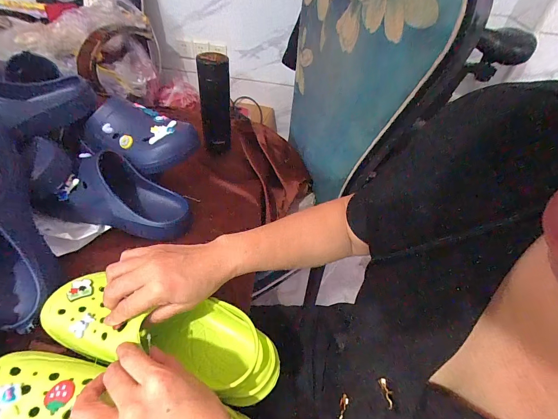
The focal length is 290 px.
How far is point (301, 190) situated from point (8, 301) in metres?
0.532

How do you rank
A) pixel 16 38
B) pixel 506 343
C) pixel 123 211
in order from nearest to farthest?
pixel 506 343 → pixel 123 211 → pixel 16 38

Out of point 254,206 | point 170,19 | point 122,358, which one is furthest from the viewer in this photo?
point 170,19

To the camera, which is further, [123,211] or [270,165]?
[270,165]

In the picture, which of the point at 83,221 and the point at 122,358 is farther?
the point at 83,221

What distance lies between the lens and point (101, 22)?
1143 millimetres

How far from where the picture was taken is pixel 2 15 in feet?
4.489

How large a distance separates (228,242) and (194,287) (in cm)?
7.2

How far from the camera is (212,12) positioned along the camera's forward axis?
4.658 feet

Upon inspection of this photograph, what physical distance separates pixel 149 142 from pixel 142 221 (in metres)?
0.140

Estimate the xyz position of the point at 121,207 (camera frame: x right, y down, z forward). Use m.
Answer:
(-0.254, -0.003, 0.477)

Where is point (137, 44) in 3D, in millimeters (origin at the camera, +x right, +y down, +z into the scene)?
(-595, -690, 1235)

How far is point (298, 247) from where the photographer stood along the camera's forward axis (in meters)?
0.406

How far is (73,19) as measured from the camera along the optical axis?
3.511ft

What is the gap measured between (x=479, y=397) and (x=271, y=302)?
39.1 centimetres

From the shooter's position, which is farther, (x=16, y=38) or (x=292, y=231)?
(x=16, y=38)

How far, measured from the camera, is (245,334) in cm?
37.6

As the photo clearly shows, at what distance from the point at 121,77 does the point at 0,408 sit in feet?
4.011

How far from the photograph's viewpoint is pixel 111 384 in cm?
25.8

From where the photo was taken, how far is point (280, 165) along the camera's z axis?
68.7cm

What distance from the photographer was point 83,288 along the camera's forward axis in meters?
0.369

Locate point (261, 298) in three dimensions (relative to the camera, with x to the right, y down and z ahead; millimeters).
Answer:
(-33, 167, 549)

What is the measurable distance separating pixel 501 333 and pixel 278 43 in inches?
59.93
